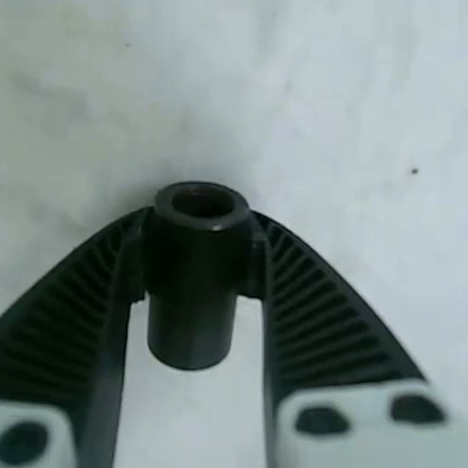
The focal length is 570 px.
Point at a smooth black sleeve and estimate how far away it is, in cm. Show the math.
Position in the image: (191, 301)
Endpoints: (197, 182), (197, 369)
Apparent span = 369 - 182 = 187 px
Actual span: about 4.1 cm
Distance from the camera = focal length * actual span / apparent span = 570 * 4.1 / 187 = 12.5 cm
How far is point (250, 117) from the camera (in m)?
0.13
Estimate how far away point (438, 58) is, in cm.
12.7
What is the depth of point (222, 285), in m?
0.12
